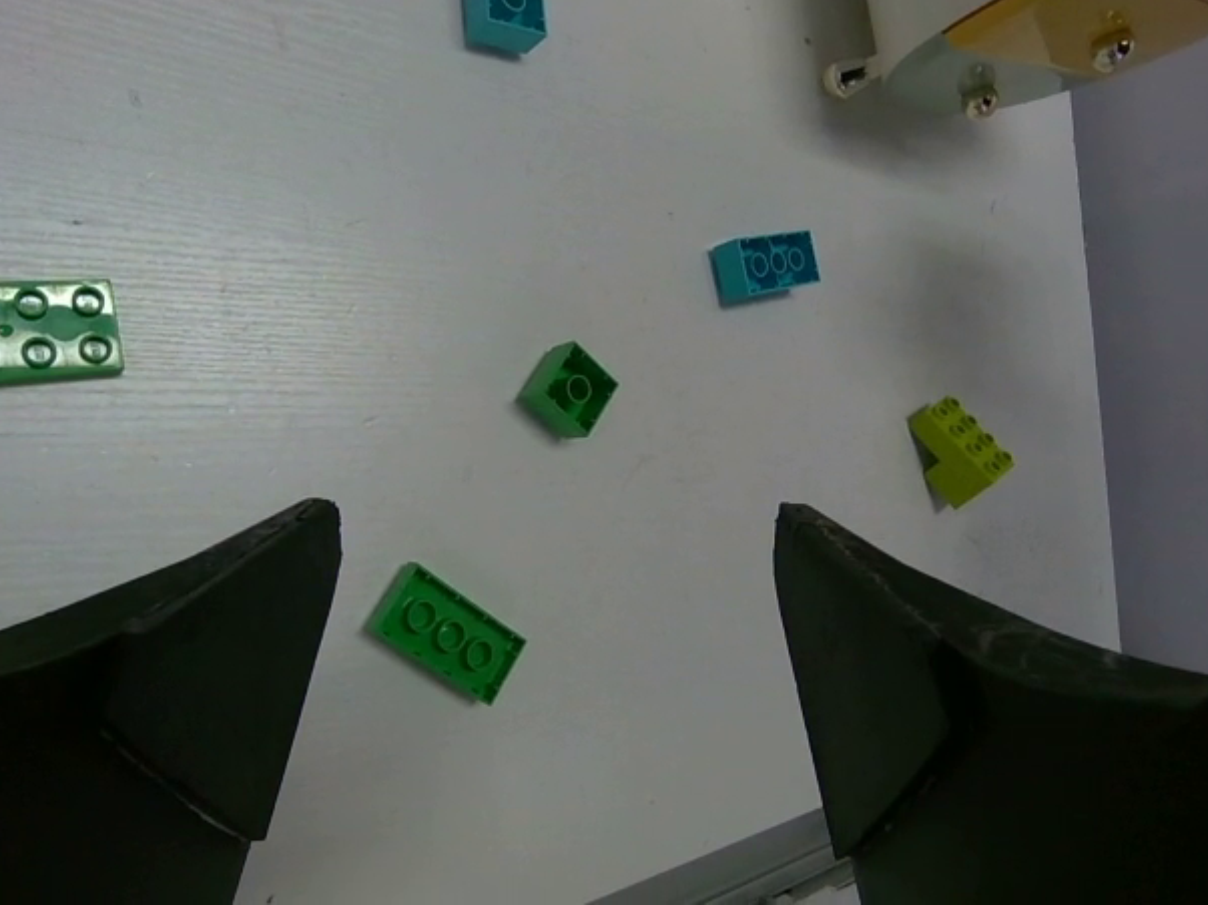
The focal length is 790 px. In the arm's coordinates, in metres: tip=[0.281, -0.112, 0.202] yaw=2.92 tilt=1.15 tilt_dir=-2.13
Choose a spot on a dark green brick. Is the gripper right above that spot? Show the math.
Dark green brick: at (450, 635)
Where the gripper would land: (274, 536)
Gap right in the image ~ 0.073 m
Gap up in the image ~ -0.040 m
Image right, in the arm's axes = (cos(yaw), sin(yaw)) = (cos(2.92), sin(2.92)) = (-0.976, 0.220)
Image up, in the arm's axes = (-sin(yaw), cos(yaw)) = (-0.220, -0.976)
Move = gap right * image right + gap up * image up = 0.073 * (-0.976, 0.220) + (-0.040) * (-0.220, -0.976) = (-0.062, 0.055) m
Goal = tip + move = (0.281, -0.112) + (-0.062, 0.055) = (0.219, -0.057) m
Length of the move = sqrt((-0.062)**2 + 0.055**2) = 0.083 m
Lined up (within 0.02 m)? 0.083 >= 0.02, so no
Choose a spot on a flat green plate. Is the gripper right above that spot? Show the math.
Flat green plate: at (35, 330)
Where the gripper would land: (274, 536)
Gap right in the image ~ -0.083 m
Gap up in the image ~ 0.065 m
Image right, in the arm's axes = (cos(yaw), sin(yaw)) = (cos(2.92), sin(2.92)) = (-0.976, 0.220)
Image up, in the arm's axes = (-sin(yaw), cos(yaw)) = (-0.220, -0.976)
Move = gap right * image right + gap up * image up = -0.083 * (-0.976, 0.220) + 0.065 * (-0.220, -0.976) = (0.067, -0.082) m
Goal = tip + move = (0.281, -0.112) + (0.067, -0.082) = (0.348, -0.194) m
Length of the move = sqrt(0.067**2 + (-0.082)**2) = 0.106 m
Lined up (within 0.02 m)? 0.106 >= 0.02, so no
